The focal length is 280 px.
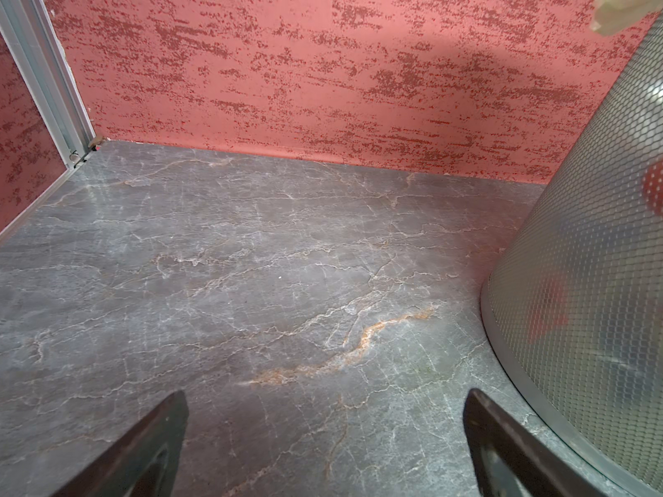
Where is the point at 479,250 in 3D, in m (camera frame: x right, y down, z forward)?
(0.174, 0.002, 0.333)

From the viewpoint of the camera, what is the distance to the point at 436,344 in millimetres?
235

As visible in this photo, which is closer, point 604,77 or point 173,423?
point 173,423

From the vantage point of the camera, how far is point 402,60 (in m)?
0.368

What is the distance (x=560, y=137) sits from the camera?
46.8 centimetres

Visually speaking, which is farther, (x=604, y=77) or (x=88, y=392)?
(x=604, y=77)

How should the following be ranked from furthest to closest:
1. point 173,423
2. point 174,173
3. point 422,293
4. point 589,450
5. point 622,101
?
point 174,173
point 422,293
point 589,450
point 622,101
point 173,423

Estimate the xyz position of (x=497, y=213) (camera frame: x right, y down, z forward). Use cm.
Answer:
(23.1, -4.6, 39.6)

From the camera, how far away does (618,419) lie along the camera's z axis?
0.172 meters

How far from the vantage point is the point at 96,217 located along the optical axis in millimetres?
270

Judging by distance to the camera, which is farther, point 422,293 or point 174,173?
point 174,173

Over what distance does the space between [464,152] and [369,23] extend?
9.57 inches

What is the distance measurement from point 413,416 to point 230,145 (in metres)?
0.403

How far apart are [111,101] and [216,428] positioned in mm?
416

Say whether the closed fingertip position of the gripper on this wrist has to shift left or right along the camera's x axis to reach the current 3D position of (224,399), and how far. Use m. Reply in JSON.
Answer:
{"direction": "left", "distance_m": 0.066}

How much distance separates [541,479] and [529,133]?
0.528 meters

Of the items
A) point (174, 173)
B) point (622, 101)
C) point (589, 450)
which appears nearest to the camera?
point (622, 101)

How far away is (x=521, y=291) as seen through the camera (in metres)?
0.219

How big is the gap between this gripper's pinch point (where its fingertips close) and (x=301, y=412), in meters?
0.102

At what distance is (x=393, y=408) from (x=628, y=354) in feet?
0.448

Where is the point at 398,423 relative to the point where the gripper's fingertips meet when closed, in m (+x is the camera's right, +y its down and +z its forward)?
(0.047, 0.059, 0.093)

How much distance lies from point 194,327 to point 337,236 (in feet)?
0.535

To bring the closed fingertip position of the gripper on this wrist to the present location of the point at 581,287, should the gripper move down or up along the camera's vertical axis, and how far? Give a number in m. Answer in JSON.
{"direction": "up", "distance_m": 0.028}

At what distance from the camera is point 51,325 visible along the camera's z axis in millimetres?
192

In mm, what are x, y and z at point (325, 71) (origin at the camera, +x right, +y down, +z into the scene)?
(-9, -219, 368)

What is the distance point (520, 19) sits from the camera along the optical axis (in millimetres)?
351

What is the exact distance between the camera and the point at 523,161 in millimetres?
491
